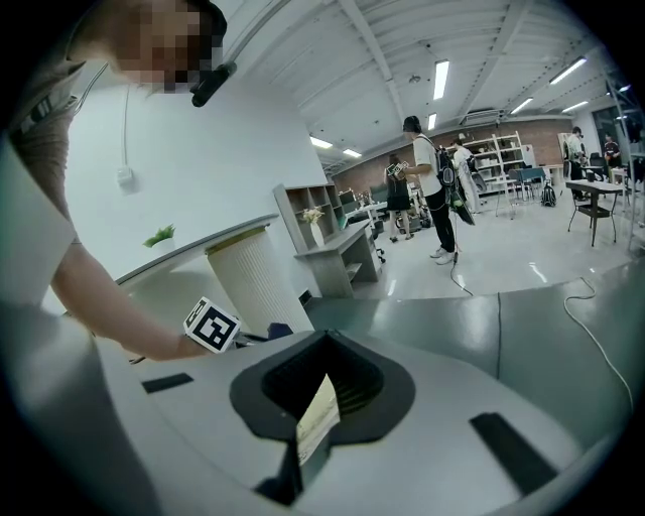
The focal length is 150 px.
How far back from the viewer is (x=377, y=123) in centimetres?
317.4

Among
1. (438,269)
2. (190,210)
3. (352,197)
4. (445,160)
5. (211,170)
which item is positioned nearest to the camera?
(190,210)

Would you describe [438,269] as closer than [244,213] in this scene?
No

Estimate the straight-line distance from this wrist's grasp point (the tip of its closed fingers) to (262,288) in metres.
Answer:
0.531

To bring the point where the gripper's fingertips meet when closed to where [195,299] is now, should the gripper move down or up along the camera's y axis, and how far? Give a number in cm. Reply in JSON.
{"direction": "down", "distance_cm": 19.1}

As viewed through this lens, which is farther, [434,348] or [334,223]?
[334,223]

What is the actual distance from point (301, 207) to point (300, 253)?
1.497 feet

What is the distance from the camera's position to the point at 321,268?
1.320 meters

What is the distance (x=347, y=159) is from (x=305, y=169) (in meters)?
3.733

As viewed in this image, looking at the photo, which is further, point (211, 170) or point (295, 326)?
point (211, 170)

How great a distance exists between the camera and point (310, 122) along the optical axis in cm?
251.1

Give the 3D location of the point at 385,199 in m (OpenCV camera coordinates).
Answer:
(1.405, -1.346, 3.333)

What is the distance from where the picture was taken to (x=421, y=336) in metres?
0.631

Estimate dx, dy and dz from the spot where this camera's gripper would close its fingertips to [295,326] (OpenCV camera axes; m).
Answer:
(-0.131, 0.270, 0.554)

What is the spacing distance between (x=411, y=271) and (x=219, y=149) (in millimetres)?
2247

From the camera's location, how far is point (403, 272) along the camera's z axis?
1.759m

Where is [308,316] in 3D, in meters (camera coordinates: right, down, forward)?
(-0.131, 0.473, 1.133)

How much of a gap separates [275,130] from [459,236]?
296.2 centimetres

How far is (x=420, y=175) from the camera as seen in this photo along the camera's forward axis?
1390 millimetres

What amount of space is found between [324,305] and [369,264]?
811 mm

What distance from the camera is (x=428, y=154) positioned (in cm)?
118.7

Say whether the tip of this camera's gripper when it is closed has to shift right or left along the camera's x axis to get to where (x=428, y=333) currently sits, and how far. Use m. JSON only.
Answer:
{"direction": "right", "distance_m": 0.519}

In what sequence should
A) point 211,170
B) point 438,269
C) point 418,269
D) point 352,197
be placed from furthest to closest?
point 352,197 → point 418,269 → point 438,269 → point 211,170

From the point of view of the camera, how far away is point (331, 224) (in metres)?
1.724

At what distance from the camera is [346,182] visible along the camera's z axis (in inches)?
189.36

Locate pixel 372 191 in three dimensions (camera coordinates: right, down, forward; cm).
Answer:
(113.1, -155.9, 345.6)

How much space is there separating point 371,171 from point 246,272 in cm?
514.5
